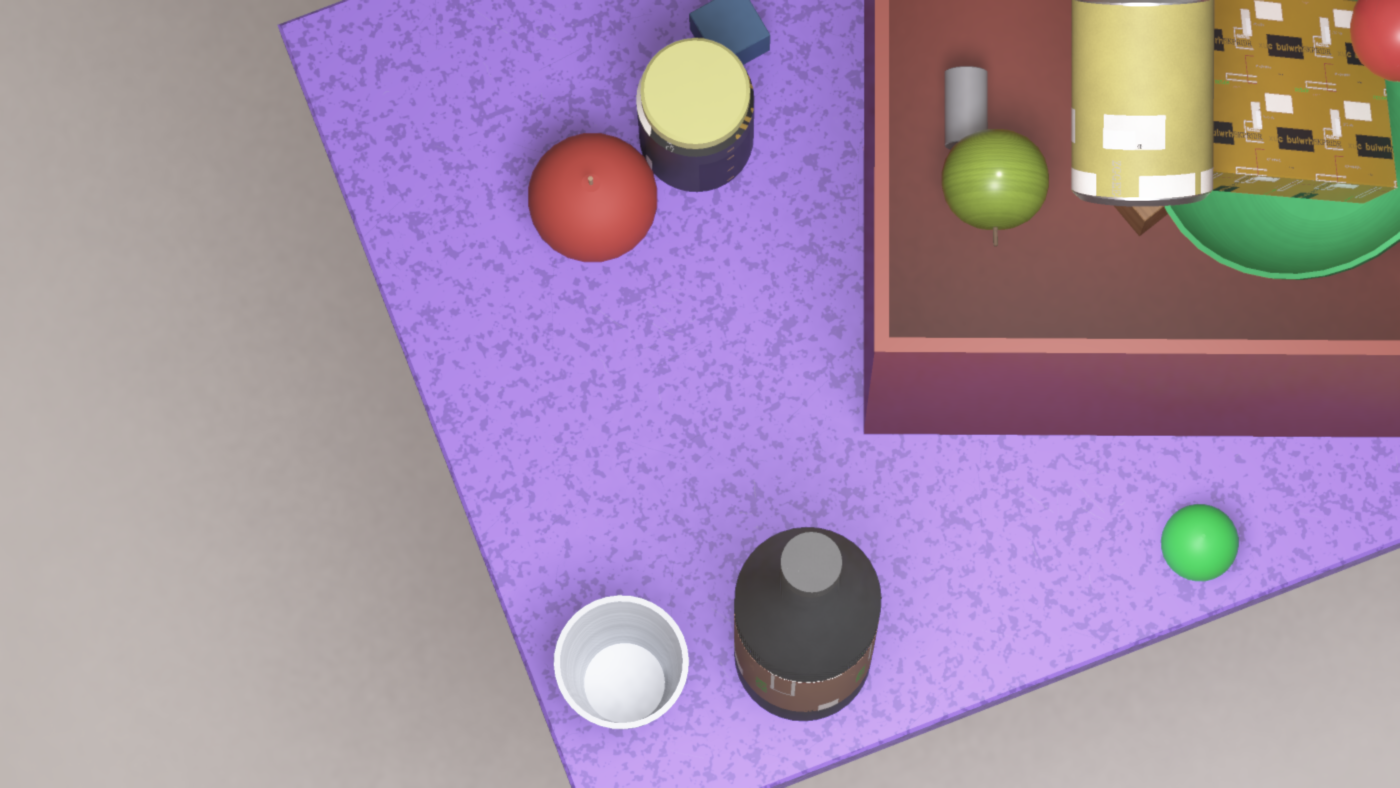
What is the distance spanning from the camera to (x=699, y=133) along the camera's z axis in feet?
8.70

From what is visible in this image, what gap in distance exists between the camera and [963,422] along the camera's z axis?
2691 millimetres

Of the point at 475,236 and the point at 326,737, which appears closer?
the point at 475,236

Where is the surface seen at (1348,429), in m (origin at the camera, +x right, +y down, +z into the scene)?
(0.358, 0.020, 2.702)

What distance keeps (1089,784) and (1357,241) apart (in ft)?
2.50

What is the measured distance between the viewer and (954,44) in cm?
276.8

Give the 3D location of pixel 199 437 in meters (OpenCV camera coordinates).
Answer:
(-0.347, 0.030, 3.401)

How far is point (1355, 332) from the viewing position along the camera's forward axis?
2733 millimetres

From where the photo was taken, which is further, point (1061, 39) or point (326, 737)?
point (326, 737)

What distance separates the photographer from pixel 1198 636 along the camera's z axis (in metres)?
3.37

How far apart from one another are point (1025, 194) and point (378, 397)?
826 mm

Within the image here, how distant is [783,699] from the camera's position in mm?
2621

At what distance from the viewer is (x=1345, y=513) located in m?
2.71

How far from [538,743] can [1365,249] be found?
89.7cm

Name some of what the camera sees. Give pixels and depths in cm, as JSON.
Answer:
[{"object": "box", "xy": [1297, 104], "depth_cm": 263.0}, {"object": "cylinder", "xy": [964, 103], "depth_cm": 273.6}]

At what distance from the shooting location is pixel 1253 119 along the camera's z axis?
2.61 metres

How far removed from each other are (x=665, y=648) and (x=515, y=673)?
0.71 metres
